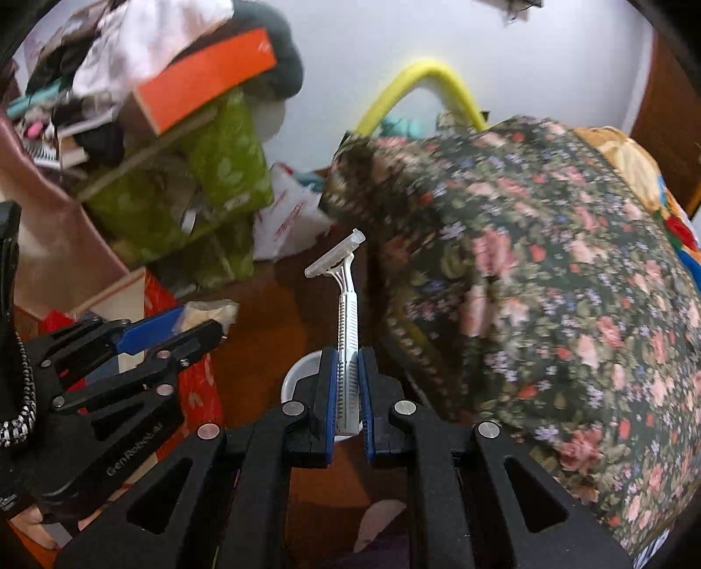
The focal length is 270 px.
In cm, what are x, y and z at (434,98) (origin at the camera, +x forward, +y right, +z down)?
(84.5, 37.3, -77.0)

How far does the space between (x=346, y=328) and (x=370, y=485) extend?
0.596 meters

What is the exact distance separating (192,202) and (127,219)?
0.160 meters

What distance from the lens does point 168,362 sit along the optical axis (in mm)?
98

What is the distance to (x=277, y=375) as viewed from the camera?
2.276 ft

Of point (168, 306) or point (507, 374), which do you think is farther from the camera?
point (168, 306)

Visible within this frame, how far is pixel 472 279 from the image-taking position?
27.1cm

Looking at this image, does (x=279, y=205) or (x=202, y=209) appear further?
(x=279, y=205)

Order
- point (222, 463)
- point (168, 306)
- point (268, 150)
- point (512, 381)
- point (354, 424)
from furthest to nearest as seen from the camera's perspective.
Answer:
point (268, 150) → point (168, 306) → point (512, 381) → point (354, 424) → point (222, 463)

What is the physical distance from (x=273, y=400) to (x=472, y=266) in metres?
0.597

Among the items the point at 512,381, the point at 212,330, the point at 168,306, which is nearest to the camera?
the point at 212,330

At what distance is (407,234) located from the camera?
35.4cm

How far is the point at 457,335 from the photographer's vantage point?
0.972 ft

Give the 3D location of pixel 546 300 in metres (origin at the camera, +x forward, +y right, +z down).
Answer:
(0.245, 0.234, 0.013)

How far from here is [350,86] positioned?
2.468 ft

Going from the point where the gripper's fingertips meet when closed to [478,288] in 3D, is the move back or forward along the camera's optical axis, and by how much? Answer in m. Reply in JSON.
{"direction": "forward", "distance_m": 0.138}

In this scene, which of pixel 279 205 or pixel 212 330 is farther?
pixel 279 205

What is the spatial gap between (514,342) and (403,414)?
23.4cm

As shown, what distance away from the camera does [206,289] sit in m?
0.825

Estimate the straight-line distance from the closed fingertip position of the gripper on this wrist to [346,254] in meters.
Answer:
0.072

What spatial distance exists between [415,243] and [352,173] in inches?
8.31

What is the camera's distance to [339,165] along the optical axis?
47.5 cm

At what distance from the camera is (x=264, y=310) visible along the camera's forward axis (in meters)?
0.800

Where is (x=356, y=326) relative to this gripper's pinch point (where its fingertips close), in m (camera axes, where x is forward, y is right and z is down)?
(0.017, 0.007, -0.016)

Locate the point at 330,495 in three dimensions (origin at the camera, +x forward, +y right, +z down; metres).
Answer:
(0.518, -0.029, 0.500)

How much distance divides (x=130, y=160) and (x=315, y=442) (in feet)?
1.760

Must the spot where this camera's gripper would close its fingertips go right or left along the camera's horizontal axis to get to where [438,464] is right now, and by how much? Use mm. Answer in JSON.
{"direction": "right", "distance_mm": 22}
